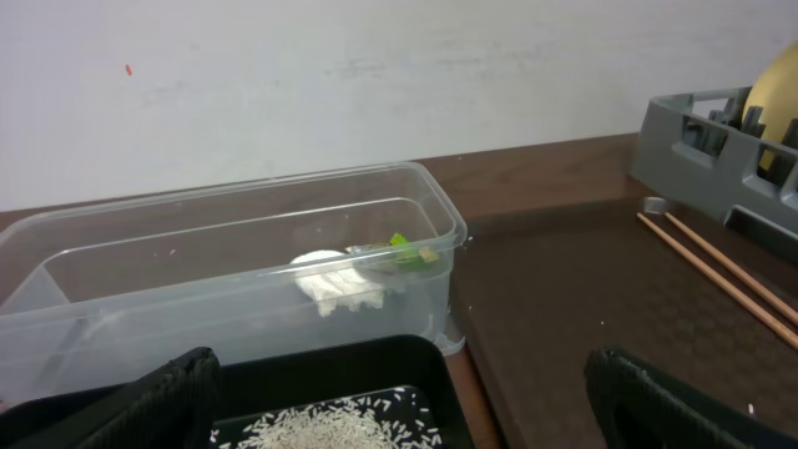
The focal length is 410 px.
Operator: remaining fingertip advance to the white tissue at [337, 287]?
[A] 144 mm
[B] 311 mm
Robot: [A]
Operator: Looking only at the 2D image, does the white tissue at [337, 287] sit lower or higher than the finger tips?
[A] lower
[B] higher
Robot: [B]
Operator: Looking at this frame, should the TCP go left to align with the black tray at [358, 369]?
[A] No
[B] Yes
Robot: [B]
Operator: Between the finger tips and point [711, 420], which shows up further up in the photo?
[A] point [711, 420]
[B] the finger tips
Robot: [B]
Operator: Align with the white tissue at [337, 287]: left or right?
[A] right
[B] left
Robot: [B]
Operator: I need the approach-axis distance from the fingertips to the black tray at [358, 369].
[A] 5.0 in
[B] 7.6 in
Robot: [A]
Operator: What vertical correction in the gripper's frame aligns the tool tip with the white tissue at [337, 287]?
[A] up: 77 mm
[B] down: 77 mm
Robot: [B]
